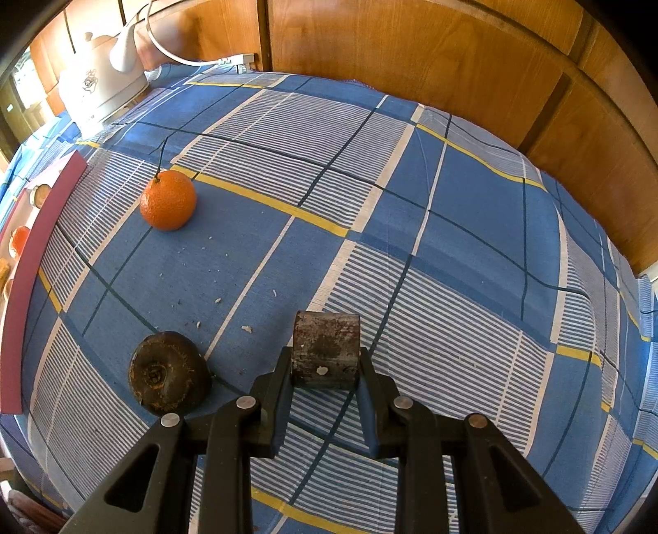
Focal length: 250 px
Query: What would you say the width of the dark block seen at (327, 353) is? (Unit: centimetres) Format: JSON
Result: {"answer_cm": 2.8}
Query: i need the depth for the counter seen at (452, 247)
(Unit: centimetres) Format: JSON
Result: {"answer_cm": 15.3}
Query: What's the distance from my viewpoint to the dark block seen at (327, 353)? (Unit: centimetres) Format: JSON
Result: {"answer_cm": 9.9}
